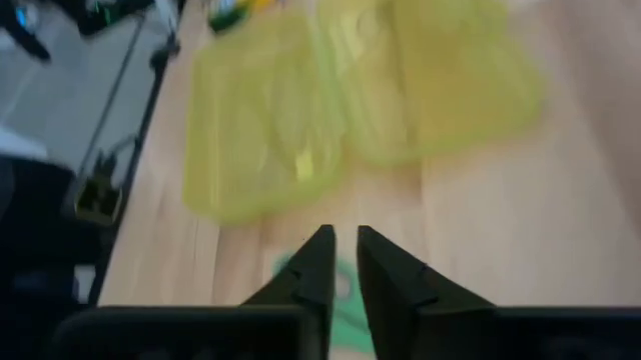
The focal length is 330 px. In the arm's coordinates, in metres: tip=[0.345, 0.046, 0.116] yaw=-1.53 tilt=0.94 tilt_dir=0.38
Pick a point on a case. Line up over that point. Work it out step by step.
Case: pixel (362, 100)
Spot straight below the gripper: (416, 296)
Error right in the picture ≈ -0.023 m
Error up in the picture ≈ 0.172 m
Picture right, in the arm's axes = (cos(yaw), sin(yaw)) = (cos(-1.53), sin(-1.53)) = (0.041, -0.999)
Picture up, in the arm's axes = (-sin(yaw), cos(yaw)) = (0.999, 0.041)
Move = error right * picture right + error up * picture up = -0.023 * (0.041, -0.999) + 0.172 * (0.999, 0.041) = (0.171, 0.030) m
New position = tip + move = (0.345, 0.046) + (0.171, 0.030) = (0.516, 0.076) m
Distance to move = sqrt(0.171^2 + 0.030^2) = 0.174 m
Lined up before the move (within 0.02 m)? 0.174 >= 0.02, so no
